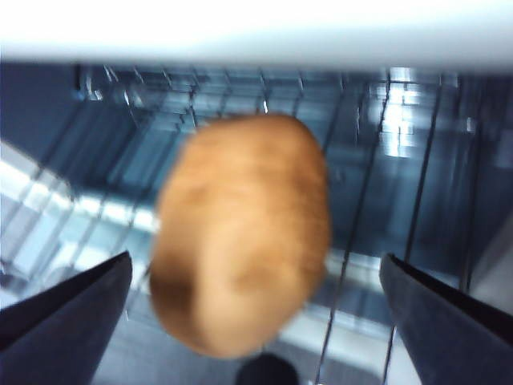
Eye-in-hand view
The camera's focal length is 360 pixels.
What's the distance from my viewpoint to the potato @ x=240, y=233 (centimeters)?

9.9 cm

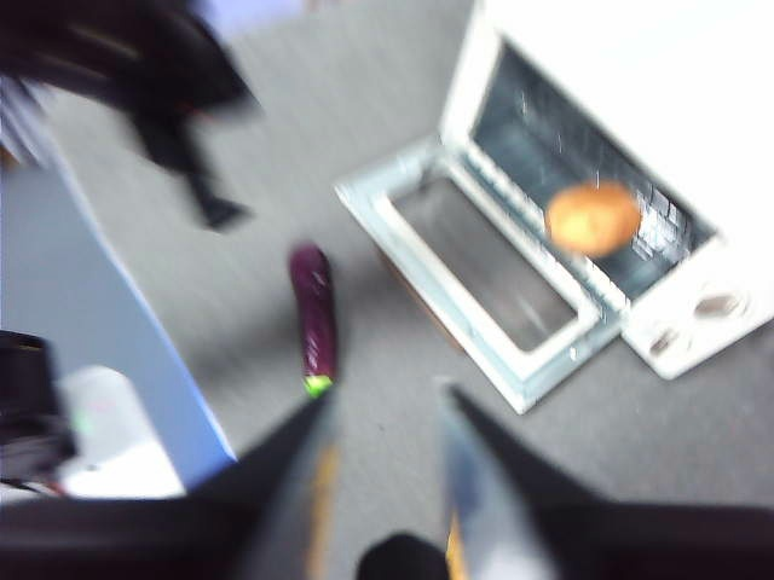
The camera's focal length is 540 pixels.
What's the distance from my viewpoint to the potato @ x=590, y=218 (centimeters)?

49.3 cm

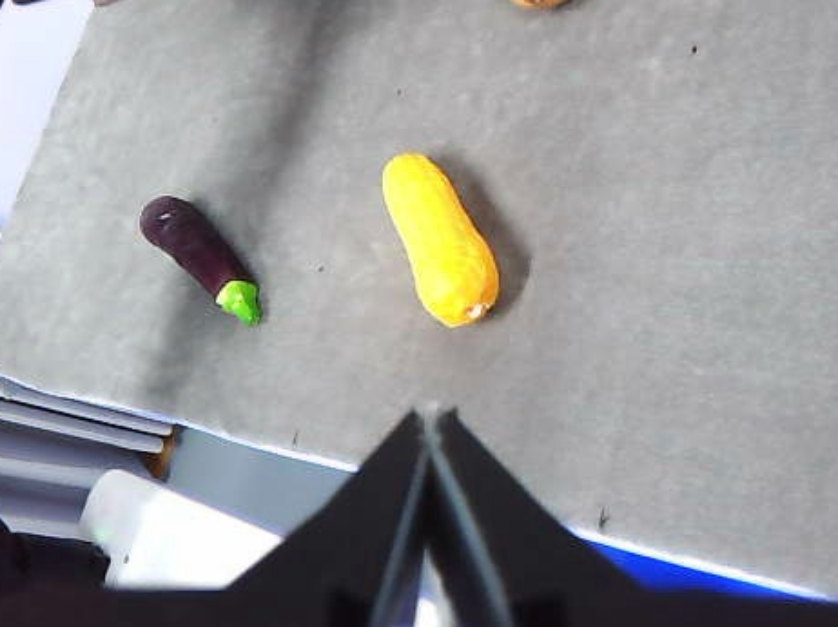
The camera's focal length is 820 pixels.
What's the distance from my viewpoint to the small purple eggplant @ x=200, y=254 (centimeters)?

61.1 cm

